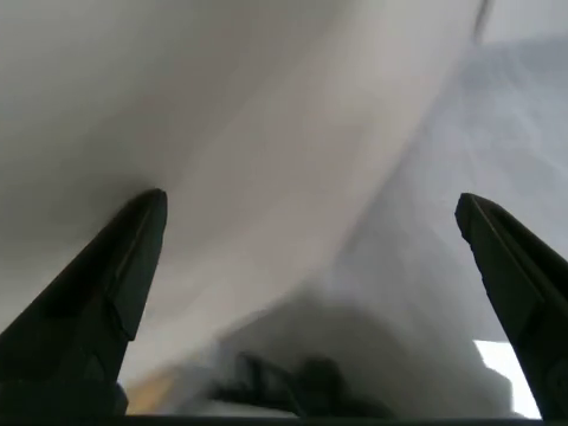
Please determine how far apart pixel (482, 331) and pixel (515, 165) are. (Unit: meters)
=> 0.259 m.
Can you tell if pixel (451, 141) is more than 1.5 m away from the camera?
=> No.
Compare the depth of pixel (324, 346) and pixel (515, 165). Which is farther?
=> Pixel (324, 346).
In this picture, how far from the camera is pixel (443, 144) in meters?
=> 0.622 m.
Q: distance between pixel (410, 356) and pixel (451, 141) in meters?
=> 0.354 m.
